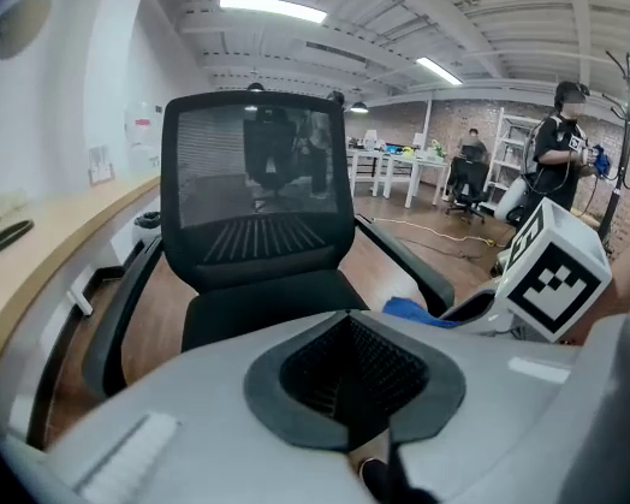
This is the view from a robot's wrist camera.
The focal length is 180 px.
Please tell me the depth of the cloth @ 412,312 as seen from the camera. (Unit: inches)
9.0 inches
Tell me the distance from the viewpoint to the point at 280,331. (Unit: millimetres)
93 millimetres
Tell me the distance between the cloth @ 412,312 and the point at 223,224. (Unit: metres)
0.438 metres
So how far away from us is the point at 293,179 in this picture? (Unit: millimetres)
447 millimetres
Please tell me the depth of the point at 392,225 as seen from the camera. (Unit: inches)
79.1 inches
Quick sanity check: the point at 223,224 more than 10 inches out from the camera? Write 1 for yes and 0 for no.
1
